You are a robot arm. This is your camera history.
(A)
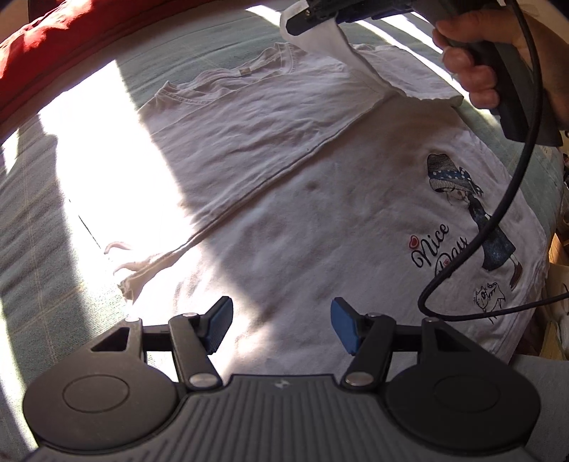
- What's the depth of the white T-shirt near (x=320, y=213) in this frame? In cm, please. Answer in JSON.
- {"estimate_cm": 22}
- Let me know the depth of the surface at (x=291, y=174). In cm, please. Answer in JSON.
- {"estimate_cm": 24}
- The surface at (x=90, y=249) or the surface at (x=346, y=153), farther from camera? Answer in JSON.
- {"estimate": "surface at (x=346, y=153)"}
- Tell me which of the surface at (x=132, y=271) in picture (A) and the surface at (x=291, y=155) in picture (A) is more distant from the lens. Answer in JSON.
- {"estimate": "surface at (x=291, y=155) in picture (A)"}
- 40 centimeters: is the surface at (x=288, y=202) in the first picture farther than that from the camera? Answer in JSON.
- {"estimate": false}
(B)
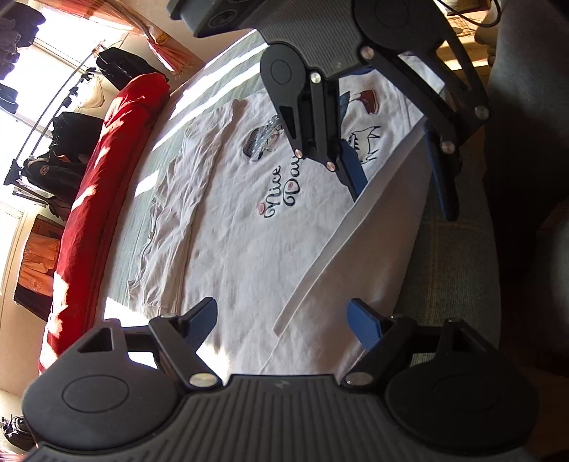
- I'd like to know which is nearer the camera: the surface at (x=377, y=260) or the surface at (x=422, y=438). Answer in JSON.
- {"estimate": "surface at (x=422, y=438)"}
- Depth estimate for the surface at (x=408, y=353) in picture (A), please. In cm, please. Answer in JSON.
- {"estimate_cm": 18}
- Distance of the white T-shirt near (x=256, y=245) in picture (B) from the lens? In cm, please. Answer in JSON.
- {"estimate_cm": 26}
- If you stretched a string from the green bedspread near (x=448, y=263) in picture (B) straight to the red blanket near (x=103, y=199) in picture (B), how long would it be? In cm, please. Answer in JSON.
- {"estimate_cm": 87}
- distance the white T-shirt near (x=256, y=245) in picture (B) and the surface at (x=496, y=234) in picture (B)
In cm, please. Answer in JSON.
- {"estimate_cm": 21}
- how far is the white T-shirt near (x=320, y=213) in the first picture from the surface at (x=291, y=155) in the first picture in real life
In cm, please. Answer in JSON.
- {"estimate_cm": 6}
